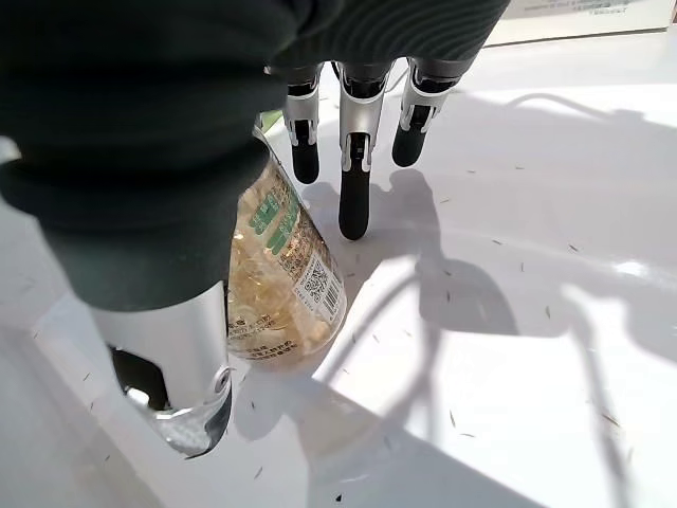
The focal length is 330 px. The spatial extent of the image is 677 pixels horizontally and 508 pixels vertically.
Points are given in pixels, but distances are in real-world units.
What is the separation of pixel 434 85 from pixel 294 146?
56 mm

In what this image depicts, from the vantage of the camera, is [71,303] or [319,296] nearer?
[319,296]

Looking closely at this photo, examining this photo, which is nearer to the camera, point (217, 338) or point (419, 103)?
point (217, 338)

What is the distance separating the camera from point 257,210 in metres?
0.09

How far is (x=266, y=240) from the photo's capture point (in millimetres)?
95

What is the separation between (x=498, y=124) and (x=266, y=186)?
0.13 m

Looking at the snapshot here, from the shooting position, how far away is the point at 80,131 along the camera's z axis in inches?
1.63

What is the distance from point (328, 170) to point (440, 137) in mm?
60

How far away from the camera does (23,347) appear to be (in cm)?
16.9

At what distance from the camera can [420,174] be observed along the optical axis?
15.5 cm

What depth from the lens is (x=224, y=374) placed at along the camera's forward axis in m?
0.07

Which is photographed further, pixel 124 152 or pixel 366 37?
pixel 366 37

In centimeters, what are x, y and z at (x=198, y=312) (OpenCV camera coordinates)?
(-2.5, 1.0, 6.1)

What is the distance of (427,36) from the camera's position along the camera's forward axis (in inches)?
2.88

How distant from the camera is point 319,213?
0.527 feet

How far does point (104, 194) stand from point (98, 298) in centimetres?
1.9

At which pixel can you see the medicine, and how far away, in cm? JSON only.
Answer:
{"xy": [280, 277], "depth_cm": 10.4}

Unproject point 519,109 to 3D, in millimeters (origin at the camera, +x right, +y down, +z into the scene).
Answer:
(88, -71, 157)
